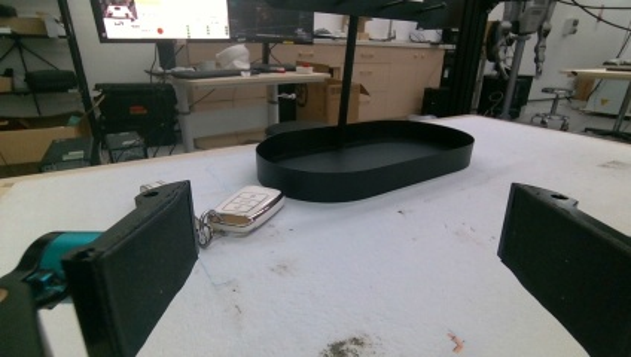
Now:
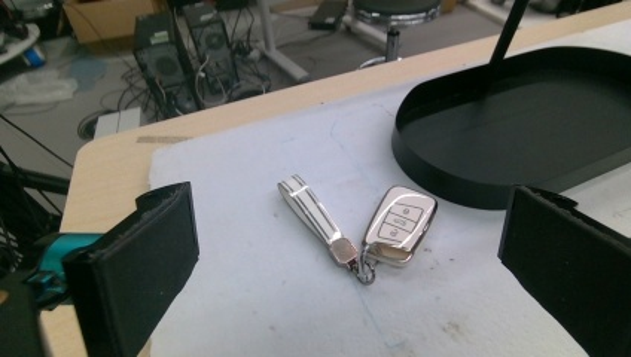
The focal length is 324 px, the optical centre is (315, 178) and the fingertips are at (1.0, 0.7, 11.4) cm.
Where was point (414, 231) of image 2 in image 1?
[257, 206]
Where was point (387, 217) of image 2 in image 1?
[235, 200]
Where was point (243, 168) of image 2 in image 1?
[112, 188]
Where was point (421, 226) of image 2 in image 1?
[264, 204]
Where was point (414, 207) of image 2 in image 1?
[260, 194]
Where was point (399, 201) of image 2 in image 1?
[248, 191]
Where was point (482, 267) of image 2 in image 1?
[318, 232]
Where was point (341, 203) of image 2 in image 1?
[201, 204]
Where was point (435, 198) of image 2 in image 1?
[283, 194]
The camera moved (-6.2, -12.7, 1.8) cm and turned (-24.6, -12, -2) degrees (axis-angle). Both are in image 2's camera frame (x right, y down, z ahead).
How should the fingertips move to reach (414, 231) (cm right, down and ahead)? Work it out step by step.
Match in image 1: (257, 206)
Lens distortion: small
With the camera's turn undone = (257, 206) rotated by (24.6, 12, 2) degrees = (327, 61)
Parallax in y = 61 - 231 = -170 px
Pixels from centre = 61 - 178 = -117 px
Depth = (focal length × move down - pixels from centre × move ahead) / parallax = (324 × (-12.7) - (-117) × 1.8) / (-170) = (-4114.8 - (-210.6)) / (-170) = -3904.2 / (-170) = 23.0 cm
Right of the camera = (x - centre x) × depth / focal length = (414 - 315) × 23.0 / 324 = 7.0 cm
Down from the camera = (y - centre y) × depth / focal length = (231 - 178) × 23.0 / 324 = 3.8 cm
Offset = (right, down, depth) - fingertips = (7.0, 3.8, 23.0) - (1.0, 0.7, 11.4) = (6.0, 3.1, 11.6) cm
Between the fingers? no
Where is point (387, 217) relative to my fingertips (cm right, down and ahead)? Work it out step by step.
Match in image 1: (235, 200)
Lens distortion: small
With the camera's turn undone = (235, 200) rotated by (24.6, 12, 2) degrees = (304, 55)
Parallax in y = 55 - 217 = -162 px
Pixels from centre = 55 - 178 = -123 px
Depth = (focal length × move down - pixels from centre × move ahead) / parallax = (324 × (-12.7) - (-123) × 1.8) / (-162) = (-4114.8 - (-221.4)) / (-162) = -3893.4 / (-162) = 24.0 cm
Right of the camera = (x - centre x) × depth / focal length = (387 - 315) × 24.0 / 324 = 5.3 cm
Down from the camera = (y - centre y) × depth / focal length = (217 - 178) × 24.0 / 324 = 2.9 cm
Offset = (right, down, depth) - fingertips = (5.3, 2.9, 24.0) - (1.0, 0.7, 11.4) = (4.3, 2.2, 12.6) cm
Between the fingers? no
